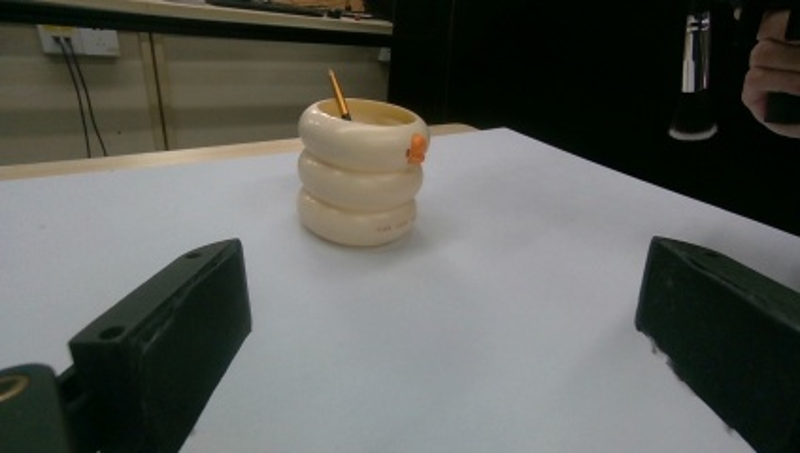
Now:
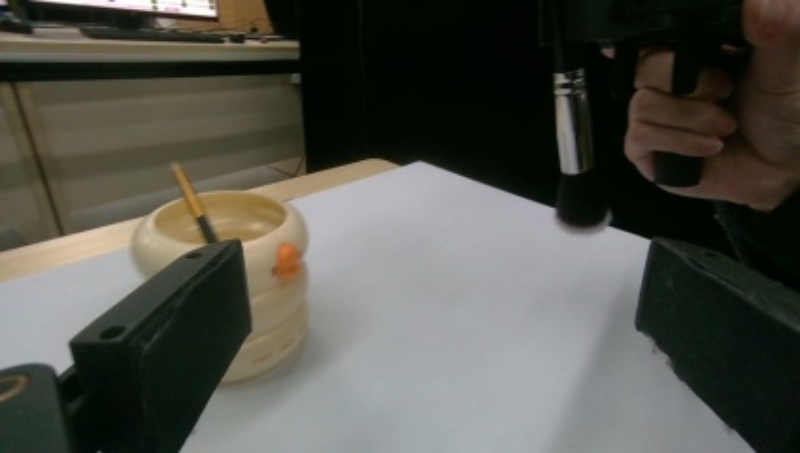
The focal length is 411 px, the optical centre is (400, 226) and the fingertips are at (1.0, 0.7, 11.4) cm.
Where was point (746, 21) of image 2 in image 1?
out of view
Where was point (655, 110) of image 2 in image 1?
[772, 57]
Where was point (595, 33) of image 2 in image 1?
out of view
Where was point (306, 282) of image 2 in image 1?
[421, 180]
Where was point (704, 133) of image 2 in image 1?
out of view
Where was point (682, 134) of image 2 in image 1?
[792, 76]
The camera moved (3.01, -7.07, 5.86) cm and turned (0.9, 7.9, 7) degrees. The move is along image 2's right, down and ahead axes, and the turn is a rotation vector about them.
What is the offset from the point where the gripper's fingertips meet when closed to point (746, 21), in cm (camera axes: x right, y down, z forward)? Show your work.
Same point in image 1: out of view, so can't triangulate
Depth ≈ 17.4 cm
Right of the camera ≈ 14.8 cm
Down from the camera ≈ -8.7 cm
From the fingertips = (right, down, depth) - fingertips = (14.8, -8.7, 17.4) - (1.0, 0.7, 11.4) = (13.8, -9.4, 6.0) cm
Between the fingers? no
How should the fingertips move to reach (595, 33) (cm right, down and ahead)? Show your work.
Same point in image 1: out of view, so can't triangulate
Depth ≈ 15.6 cm
Right of the camera = (x - centre x) × depth / focal length = (595 - 400) × 15.6 / 411 = 7.4 cm
Down from the camera = (y - centre y) × depth / focal length = (33 - 226) × 15.6 / 411 = -7.3 cm
From the fingertips = (right, down, depth) - fingertips = (7.4, -7.3, 15.6) - (1.0, 0.7, 11.4) = (6.4, -8.0, 4.2) cm
Between the fingers? no
